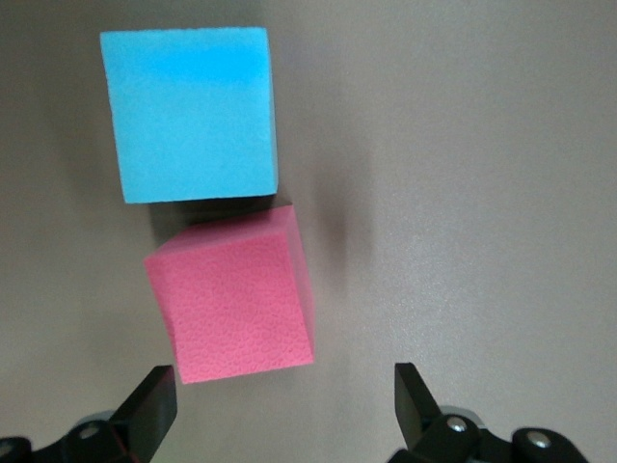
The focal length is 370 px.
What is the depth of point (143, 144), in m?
0.137
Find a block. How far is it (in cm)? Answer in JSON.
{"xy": [191, 101], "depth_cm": 13.5}
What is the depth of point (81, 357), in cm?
22.8
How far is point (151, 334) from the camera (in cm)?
22.3
